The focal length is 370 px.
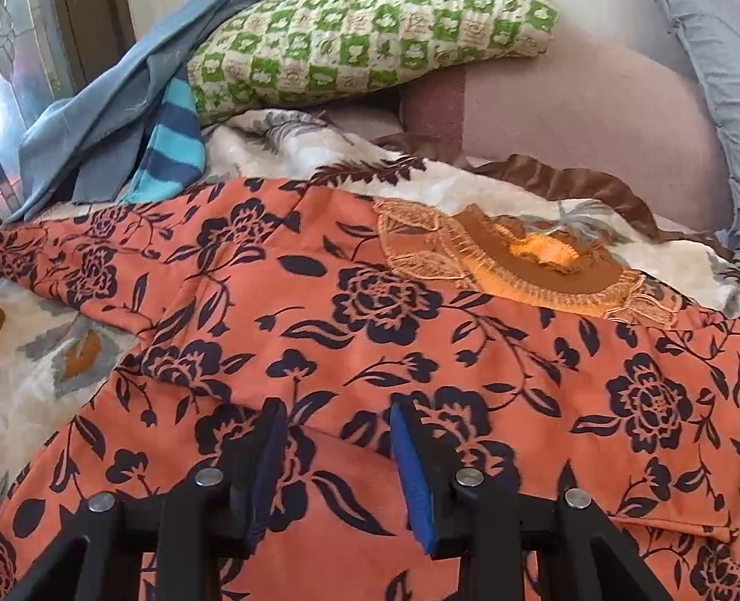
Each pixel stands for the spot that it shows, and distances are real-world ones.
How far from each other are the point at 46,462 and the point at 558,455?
285 millimetres

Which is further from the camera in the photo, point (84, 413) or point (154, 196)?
point (154, 196)

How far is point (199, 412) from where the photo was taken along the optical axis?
0.18 meters

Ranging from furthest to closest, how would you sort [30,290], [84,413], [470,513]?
[30,290] → [84,413] → [470,513]

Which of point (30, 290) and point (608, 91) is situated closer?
point (30, 290)

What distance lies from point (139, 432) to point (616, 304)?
1.121ft

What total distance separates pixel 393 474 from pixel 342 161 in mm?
301

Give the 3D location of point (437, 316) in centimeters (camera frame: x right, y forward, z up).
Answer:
(4.2, 22.6, -1.0)

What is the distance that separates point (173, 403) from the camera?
186 millimetres

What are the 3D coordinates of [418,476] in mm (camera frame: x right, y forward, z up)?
(13, 81, -42)

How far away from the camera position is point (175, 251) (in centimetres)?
26.8

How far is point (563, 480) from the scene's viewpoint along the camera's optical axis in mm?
153

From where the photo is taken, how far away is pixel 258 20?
392 mm

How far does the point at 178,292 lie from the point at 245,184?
4.82 inches

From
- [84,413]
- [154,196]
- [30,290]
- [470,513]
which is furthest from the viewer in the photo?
[154,196]

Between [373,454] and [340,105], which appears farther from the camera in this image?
[340,105]

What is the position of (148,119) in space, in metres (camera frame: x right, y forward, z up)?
(-0.293, 0.387, 0.250)

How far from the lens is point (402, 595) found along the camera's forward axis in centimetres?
11.9

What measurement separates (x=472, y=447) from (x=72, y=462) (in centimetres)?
21.9

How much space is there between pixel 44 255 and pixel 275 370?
326mm

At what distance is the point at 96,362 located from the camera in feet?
0.67

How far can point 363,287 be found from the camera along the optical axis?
238mm

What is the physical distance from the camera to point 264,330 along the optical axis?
0.21 metres
